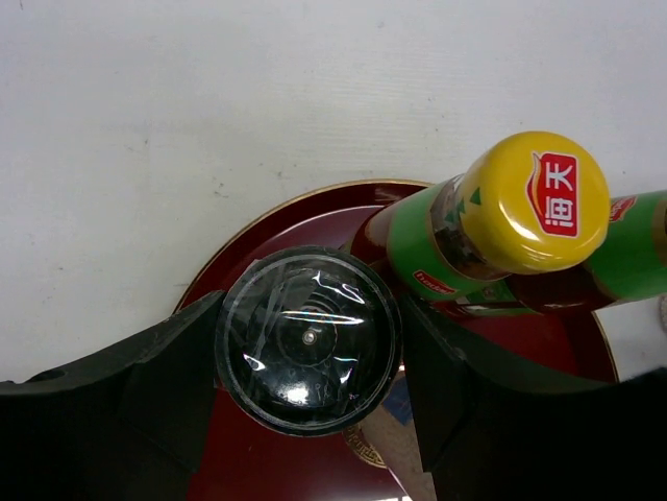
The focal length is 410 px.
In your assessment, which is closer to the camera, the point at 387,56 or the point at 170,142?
the point at 170,142

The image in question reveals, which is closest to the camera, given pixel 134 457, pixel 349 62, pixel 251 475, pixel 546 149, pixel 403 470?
pixel 134 457

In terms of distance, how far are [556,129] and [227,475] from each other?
13.60 inches

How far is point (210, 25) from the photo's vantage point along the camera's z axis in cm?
29.3

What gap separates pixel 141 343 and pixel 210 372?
0.027 metres

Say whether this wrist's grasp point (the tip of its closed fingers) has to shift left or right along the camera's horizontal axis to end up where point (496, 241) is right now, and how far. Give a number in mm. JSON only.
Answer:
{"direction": "right", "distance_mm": 43}

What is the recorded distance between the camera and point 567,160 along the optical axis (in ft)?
0.303

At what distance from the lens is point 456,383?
2.78 inches

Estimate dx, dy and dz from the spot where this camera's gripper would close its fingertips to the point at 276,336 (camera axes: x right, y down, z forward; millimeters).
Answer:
(-11, 10, -16)

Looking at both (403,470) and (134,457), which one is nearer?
(134,457)

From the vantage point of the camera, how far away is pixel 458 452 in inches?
2.93

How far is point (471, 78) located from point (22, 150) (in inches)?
12.79

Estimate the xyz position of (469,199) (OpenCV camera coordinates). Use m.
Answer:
(0.034, -0.013, 0.096)

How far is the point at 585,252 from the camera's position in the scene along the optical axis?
9.1 centimetres

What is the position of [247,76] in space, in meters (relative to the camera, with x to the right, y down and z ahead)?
(-0.056, -0.129, 0.291)

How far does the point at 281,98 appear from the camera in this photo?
29.2cm

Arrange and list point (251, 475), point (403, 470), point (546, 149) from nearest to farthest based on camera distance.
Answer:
1. point (546, 149)
2. point (403, 470)
3. point (251, 475)

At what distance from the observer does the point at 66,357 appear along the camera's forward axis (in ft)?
0.815

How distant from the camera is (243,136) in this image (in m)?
0.284

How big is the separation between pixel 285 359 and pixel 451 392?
0.070m

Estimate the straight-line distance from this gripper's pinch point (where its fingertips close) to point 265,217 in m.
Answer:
0.113

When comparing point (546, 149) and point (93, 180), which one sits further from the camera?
point (93, 180)

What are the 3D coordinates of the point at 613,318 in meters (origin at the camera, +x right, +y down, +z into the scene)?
(0.216, 0.047, 0.302)

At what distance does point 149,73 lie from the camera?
0.924 feet

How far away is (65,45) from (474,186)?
310 millimetres

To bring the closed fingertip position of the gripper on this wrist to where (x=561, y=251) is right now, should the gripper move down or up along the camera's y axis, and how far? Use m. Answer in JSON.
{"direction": "up", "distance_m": 0.018}

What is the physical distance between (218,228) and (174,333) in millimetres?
178
